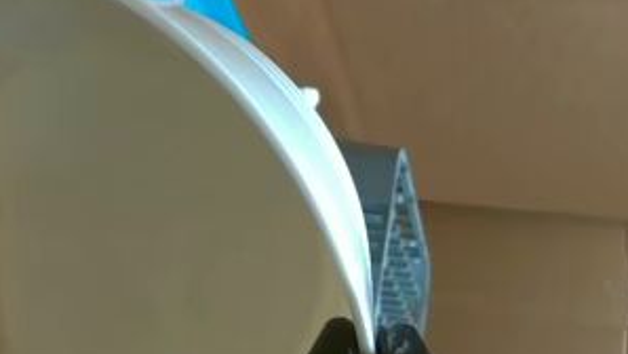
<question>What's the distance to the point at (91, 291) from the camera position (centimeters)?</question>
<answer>14.5</answer>
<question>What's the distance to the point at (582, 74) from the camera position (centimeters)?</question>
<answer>79.5</answer>
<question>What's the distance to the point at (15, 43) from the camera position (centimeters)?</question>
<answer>12.2</answer>
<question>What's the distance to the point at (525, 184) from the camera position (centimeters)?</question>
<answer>114.3</answer>
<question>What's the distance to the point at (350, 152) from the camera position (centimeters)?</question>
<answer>73.1</answer>
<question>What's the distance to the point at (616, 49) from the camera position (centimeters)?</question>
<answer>73.0</answer>
